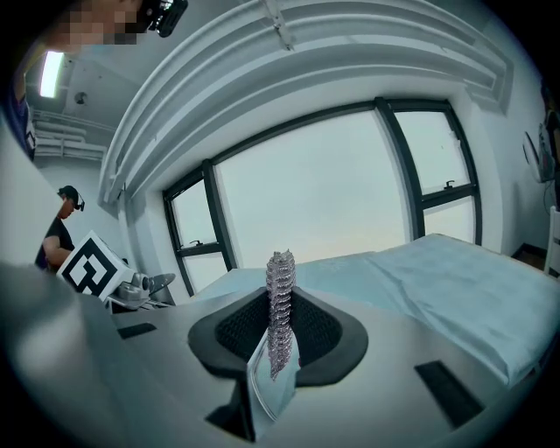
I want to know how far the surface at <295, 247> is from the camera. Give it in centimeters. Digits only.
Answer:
111.6
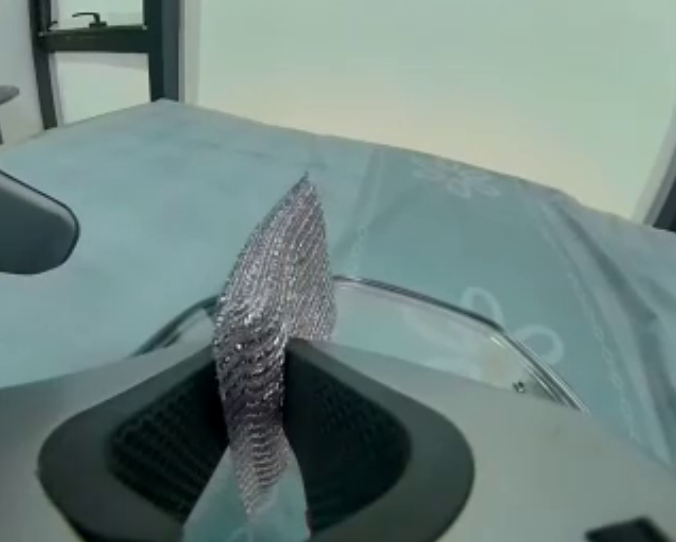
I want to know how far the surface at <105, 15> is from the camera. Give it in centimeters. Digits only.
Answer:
80.9
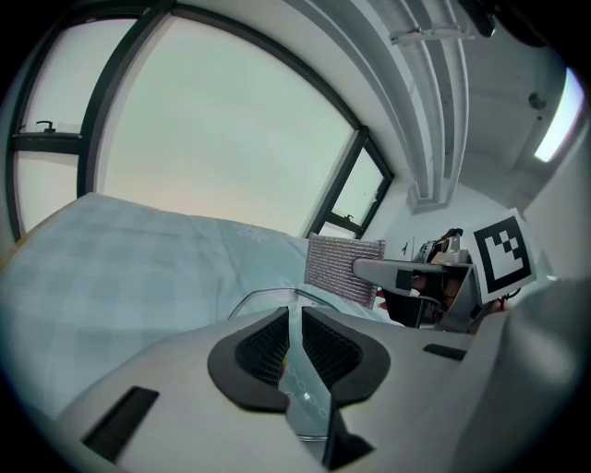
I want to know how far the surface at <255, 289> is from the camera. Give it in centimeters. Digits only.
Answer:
30.4
